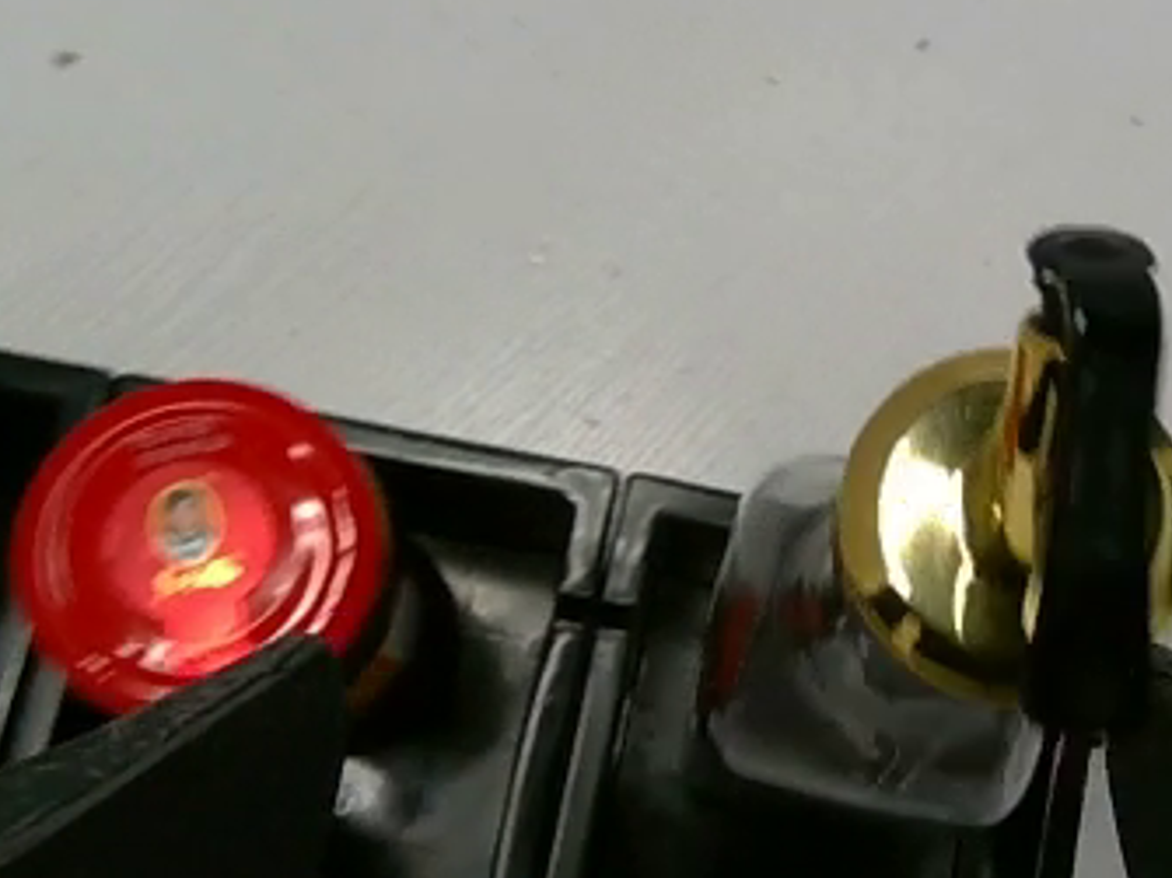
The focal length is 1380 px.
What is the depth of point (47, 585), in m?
0.250
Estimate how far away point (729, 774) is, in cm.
38.7
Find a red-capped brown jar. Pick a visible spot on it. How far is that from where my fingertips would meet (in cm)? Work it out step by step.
Where the fingertips would meet: pixel (718, 671), depth: about 14.9 cm
Red-capped brown jar: pixel (204, 543), depth: about 25.4 cm
Forward = object depth - fingertip depth = 25.4 - 14.9 = 10.5 cm
Right of the fingertips: about -9.9 cm
Down from the fingertips: about -1.2 cm
Straight-line distance = sqrt(forward^2 + right^2 + down^2) = sqrt(10.5^2 + (-9.9)^2 + (-1.2)^2) = 14.5 cm
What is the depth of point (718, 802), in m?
0.386
